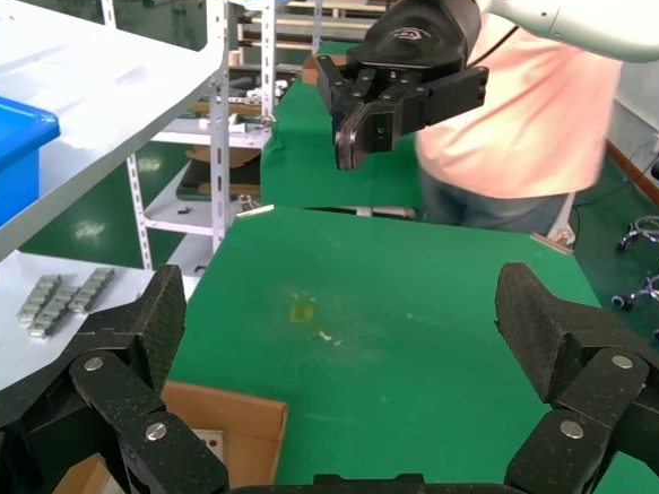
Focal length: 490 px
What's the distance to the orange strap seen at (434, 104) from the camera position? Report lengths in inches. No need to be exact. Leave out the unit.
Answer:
not visible
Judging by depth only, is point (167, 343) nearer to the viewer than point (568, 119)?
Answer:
yes
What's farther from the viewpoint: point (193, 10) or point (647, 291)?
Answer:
point (193, 10)
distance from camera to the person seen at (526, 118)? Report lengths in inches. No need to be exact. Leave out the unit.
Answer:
34
